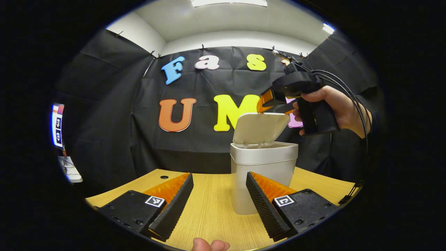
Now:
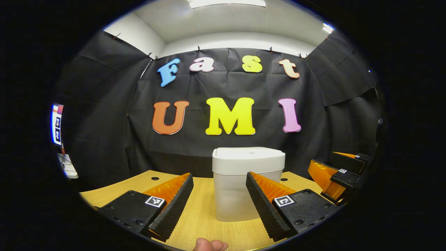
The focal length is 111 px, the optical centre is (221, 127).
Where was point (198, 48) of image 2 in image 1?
[202, 46]
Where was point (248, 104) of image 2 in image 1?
[254, 101]
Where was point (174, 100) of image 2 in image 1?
[180, 98]
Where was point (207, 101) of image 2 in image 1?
[215, 98]
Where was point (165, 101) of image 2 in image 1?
[171, 99]
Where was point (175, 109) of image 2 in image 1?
[182, 106]
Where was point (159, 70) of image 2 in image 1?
[163, 68]
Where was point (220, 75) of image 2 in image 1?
[226, 72]
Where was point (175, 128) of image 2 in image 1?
[183, 125]
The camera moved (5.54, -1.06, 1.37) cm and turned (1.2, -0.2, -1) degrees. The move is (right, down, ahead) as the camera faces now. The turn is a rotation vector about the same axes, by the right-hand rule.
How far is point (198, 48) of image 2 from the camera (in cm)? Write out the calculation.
Same point in image 1: (202, 46)
Lens distortion: too large to triangulate
Depth ≈ 84.3 cm
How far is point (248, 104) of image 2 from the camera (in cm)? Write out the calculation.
Same point in image 1: (254, 101)
Lens distortion: too large to triangulate
Depth ≈ 72.1 cm
